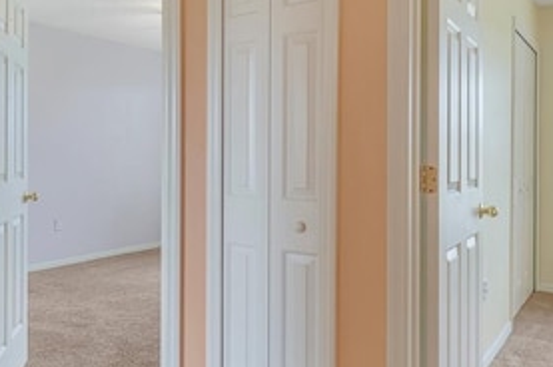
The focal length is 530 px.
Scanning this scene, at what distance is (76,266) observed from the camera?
18.2 feet

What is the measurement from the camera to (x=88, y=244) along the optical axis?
232 inches

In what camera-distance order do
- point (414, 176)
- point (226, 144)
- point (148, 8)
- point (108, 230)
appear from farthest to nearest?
1. point (108, 230)
2. point (148, 8)
3. point (226, 144)
4. point (414, 176)

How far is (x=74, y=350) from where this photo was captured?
10.4 feet

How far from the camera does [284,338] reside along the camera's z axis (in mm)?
2033

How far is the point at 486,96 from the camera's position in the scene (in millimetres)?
3100

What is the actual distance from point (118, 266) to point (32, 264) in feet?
2.92

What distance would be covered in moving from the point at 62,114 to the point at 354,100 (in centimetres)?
457

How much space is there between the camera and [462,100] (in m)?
2.12

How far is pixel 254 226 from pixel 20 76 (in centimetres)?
153

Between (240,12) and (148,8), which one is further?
(148,8)

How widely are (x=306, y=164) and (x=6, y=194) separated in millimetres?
1438

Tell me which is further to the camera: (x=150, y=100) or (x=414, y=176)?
(x=150, y=100)

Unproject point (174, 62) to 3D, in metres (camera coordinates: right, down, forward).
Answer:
(-0.41, -0.48, 2.06)

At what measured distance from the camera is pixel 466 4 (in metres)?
2.16

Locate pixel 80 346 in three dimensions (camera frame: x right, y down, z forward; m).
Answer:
(-1.23, 1.01, 3.24)

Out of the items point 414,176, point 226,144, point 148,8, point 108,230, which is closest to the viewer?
point 414,176

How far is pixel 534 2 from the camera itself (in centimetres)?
483

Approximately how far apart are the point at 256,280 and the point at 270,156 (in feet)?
1.58

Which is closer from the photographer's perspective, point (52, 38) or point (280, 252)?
point (280, 252)

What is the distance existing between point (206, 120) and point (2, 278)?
1.23 meters

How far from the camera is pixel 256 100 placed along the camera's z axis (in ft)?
6.68

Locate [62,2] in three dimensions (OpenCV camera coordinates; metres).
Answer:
(-1.91, -1.61, 4.43)
